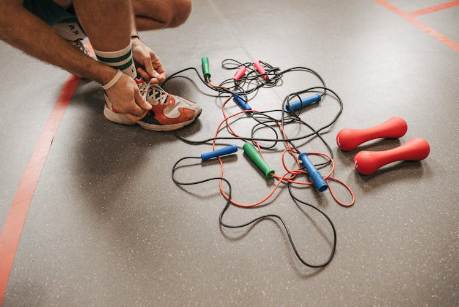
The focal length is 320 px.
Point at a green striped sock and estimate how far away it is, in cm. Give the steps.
Position in the image: (119, 60)
Endpoints: (94, 50), (134, 66)
Apparent span = sqrt((134 - 94)**2 + (66 - 50)**2) = 43 px
Physical span ~ 11.4 cm
Depth = focal length * physical span / apparent span = 320 * 11.4 / 43 = 84.8 cm
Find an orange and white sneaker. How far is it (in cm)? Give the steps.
Position in the image: (160, 110)
Endpoints: (104, 108), (200, 111)
Apparent span = sqrt((200 - 104)**2 + (111 - 108)**2) = 96 px
Physical span ~ 28.9 cm
Depth = focal length * physical span / apparent span = 320 * 28.9 / 96 = 96.3 cm
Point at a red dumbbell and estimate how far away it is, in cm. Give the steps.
Position in the image: (391, 155)
Endpoints: (354, 165), (429, 146)
Apparent span = sqrt((429 - 354)**2 + (165 - 146)**2) = 77 px
Physical span ~ 19.9 cm
Depth = focal length * physical span / apparent span = 320 * 19.9 / 77 = 82.7 cm
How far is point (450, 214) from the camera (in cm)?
75.7
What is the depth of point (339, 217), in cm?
76.5
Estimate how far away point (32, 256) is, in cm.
74.0
